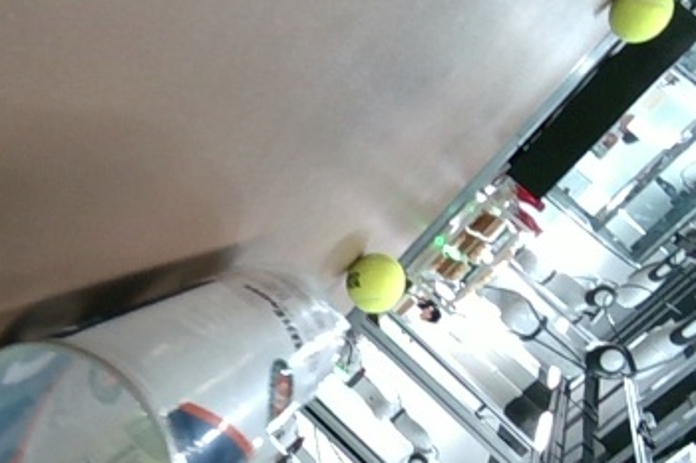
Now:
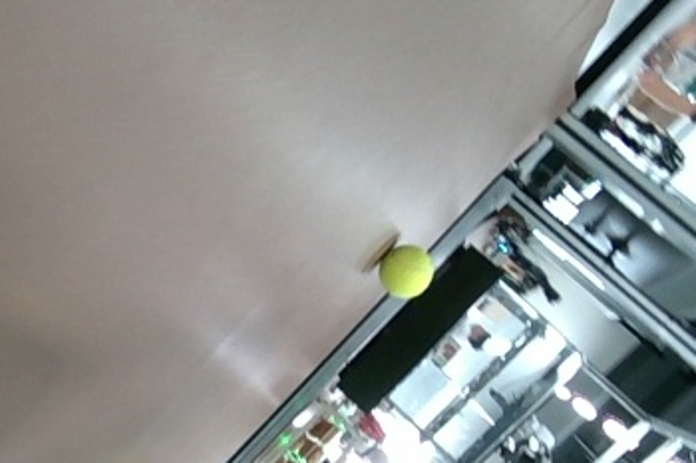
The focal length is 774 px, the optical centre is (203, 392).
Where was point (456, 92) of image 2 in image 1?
out of view
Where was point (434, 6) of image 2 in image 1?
out of view
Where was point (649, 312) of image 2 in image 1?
out of view
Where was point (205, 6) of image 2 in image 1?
out of view
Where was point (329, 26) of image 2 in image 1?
out of view
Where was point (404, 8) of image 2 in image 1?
out of view
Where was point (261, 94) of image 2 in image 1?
out of view
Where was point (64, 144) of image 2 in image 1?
out of view
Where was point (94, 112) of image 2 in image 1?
out of view
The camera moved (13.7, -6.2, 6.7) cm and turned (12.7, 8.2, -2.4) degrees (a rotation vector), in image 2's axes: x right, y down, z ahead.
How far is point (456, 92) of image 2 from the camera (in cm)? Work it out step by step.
Match in image 1: out of view, so can't triangulate
Depth: about 58.5 cm
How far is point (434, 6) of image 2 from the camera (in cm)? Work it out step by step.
Match in image 1: out of view, so can't triangulate
Depth: about 39.5 cm
